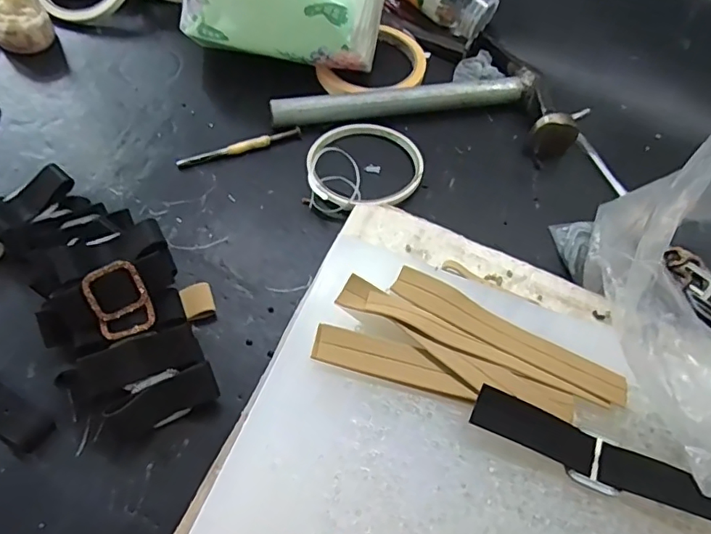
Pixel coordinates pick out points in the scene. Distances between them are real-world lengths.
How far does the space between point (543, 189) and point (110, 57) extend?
0.37 m

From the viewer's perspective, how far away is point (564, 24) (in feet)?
1.61

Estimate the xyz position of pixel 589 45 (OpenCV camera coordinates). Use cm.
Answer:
(21.2, -20.1, 49.1)

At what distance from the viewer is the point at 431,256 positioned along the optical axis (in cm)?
33.9

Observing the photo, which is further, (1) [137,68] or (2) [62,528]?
(1) [137,68]

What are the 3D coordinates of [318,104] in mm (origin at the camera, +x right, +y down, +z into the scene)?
(-28, -124, 413)

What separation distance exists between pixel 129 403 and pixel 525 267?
0.24 metres

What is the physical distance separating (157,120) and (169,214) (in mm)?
95

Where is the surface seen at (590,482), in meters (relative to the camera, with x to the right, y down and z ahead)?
(0.111, 0.102, 0.256)

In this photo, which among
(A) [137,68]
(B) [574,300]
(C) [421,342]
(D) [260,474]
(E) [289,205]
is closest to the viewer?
(D) [260,474]

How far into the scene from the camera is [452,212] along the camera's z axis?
0.40 m

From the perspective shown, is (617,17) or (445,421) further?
(617,17)

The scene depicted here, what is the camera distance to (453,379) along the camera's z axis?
0.27 meters

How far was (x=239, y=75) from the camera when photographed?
0.45 m

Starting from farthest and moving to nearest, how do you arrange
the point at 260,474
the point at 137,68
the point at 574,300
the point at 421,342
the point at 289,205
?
the point at 137,68
the point at 289,205
the point at 574,300
the point at 421,342
the point at 260,474

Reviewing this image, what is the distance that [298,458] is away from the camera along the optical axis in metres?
0.25

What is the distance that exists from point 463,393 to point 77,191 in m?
0.29

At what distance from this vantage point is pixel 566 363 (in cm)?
28.4

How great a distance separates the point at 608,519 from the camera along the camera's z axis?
0.25 m

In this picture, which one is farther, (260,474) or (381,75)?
(381,75)

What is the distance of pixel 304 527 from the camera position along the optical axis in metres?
0.24

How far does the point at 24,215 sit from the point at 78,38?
0.20 meters

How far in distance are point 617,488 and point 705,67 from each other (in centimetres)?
38.1
